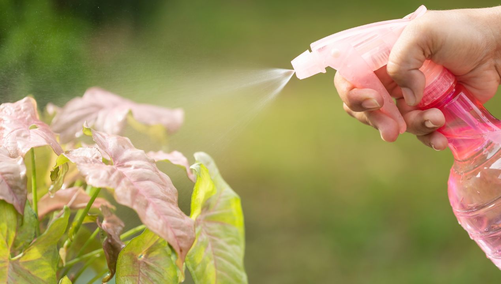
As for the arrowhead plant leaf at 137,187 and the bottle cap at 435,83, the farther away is the bottle cap.
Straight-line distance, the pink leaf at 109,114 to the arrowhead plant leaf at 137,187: 17 centimeters.
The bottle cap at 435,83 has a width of 3 centimeters.
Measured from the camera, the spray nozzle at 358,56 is 54 centimeters away.
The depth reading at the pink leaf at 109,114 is 60 centimeters.
